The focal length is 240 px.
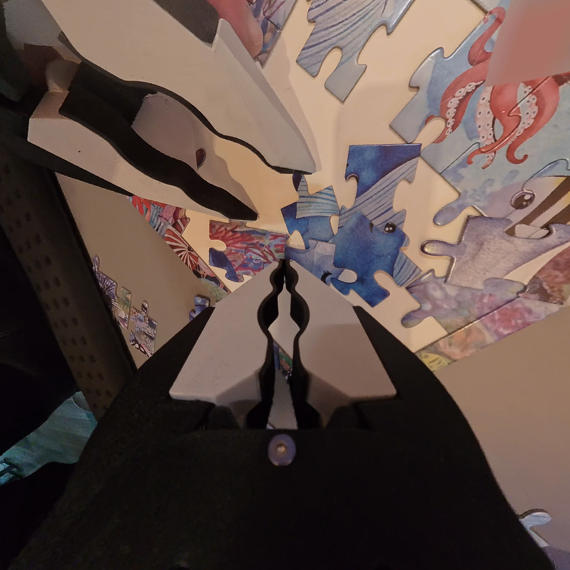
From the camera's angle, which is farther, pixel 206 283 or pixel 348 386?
pixel 206 283

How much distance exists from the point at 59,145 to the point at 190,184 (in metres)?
0.050

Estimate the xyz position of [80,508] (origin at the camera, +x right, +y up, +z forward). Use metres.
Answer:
(-0.038, -0.041, 0.044)

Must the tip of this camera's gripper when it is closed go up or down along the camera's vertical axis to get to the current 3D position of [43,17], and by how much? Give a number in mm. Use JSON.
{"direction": "up", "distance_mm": 72}

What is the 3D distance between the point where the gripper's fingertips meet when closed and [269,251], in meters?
0.016

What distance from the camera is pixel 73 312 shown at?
24.4cm

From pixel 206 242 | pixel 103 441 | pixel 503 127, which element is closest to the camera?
pixel 103 441

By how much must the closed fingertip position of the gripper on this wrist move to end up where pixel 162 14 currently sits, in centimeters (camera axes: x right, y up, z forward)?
(-3.3, 5.6, -8.9)

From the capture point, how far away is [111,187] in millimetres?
115

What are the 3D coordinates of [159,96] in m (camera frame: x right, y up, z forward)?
(-0.066, 0.099, 0.126)

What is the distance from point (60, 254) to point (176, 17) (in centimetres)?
25.3

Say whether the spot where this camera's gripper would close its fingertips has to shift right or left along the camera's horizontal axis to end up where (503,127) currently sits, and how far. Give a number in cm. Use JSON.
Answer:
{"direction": "right", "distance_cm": 9.3}

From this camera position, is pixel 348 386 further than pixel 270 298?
No

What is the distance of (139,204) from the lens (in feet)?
0.644

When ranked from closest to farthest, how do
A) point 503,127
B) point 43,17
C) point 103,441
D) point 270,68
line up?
1. point 103,441
2. point 43,17
3. point 503,127
4. point 270,68

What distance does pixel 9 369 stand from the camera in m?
0.246

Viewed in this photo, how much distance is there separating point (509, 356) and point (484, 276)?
45 millimetres

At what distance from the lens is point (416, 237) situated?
0.413 ft

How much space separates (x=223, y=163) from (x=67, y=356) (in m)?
0.292

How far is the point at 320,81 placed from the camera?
124 mm

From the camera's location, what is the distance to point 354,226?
0.446 feet

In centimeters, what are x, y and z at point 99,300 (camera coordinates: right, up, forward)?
(-18.9, -1.6, 24.5)

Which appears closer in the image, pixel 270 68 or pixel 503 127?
pixel 503 127

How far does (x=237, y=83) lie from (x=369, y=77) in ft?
0.252

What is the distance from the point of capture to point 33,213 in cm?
22.3

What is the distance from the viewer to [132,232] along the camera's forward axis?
20.8 cm
